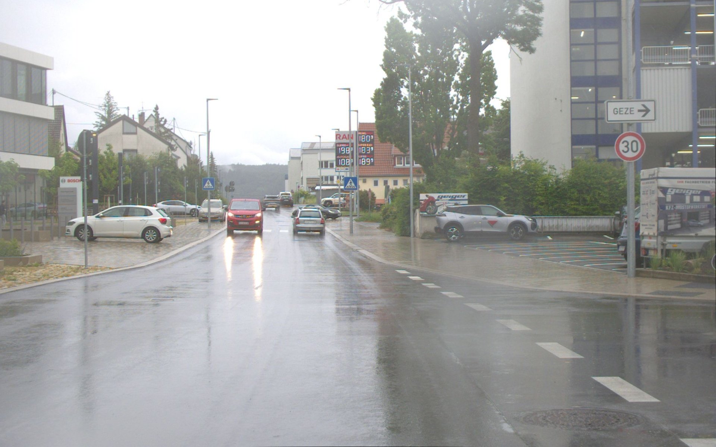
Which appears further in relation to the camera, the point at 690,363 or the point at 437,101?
the point at 437,101

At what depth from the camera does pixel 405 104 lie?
71405 millimetres

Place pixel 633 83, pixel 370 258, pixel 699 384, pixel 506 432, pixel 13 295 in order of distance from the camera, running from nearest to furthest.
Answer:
1. pixel 506 432
2. pixel 13 295
3. pixel 699 384
4. pixel 633 83
5. pixel 370 258

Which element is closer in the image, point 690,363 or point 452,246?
point 690,363

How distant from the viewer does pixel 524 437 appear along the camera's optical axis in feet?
27.4

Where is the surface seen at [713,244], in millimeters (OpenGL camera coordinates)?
(7088, -505, -25300)

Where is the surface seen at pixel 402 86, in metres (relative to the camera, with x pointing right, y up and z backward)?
(2.61, 7.34, -70.98)

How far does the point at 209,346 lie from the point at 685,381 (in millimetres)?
56439

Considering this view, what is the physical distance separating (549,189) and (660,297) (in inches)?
1423

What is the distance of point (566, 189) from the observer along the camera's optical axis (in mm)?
57989

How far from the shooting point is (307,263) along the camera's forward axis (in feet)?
223

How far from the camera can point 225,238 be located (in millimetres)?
79866

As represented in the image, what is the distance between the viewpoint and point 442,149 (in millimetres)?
71530

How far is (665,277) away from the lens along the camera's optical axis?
81.8ft

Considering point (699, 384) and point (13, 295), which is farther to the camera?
point (699, 384)

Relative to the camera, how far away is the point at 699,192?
85.7 ft

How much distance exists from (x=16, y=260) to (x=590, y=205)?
33688 millimetres

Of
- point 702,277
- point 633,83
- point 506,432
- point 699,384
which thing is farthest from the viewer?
point 633,83

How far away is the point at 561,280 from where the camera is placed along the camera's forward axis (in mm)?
25715

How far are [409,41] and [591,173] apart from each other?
1664cm

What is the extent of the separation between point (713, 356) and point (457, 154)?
1825 inches

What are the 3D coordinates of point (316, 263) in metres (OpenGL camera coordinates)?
(-2.10, -2.37, -67.74)

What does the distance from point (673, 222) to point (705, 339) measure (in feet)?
8.09
